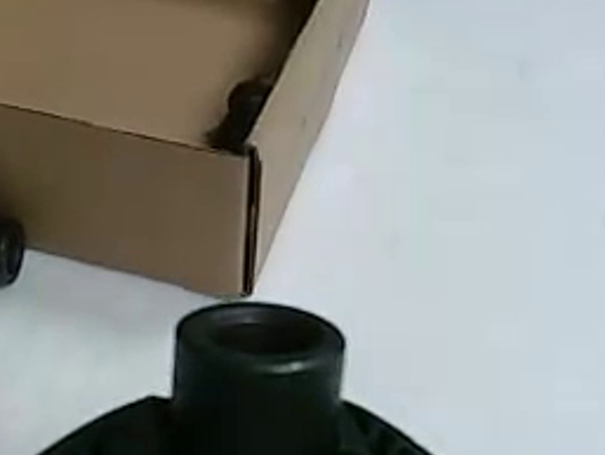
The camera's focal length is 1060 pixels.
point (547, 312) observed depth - 12.5 in
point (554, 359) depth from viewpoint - 12.0 in
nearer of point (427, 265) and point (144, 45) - point (427, 265)
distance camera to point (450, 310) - 12.4 in
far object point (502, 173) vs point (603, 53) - point (603, 53)
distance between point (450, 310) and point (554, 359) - 1.3 in
